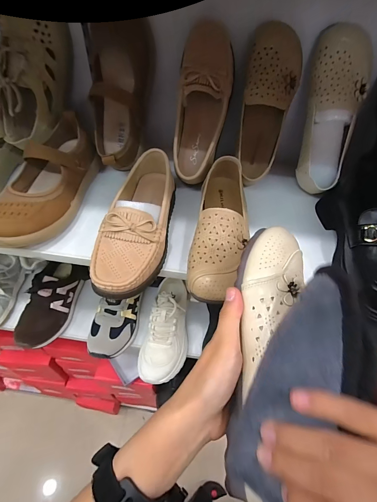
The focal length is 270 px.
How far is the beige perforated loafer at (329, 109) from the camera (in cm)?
43.3
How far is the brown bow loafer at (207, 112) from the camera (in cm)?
42.4
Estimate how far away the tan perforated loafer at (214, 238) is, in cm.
38.2
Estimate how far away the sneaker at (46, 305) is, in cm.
62.6
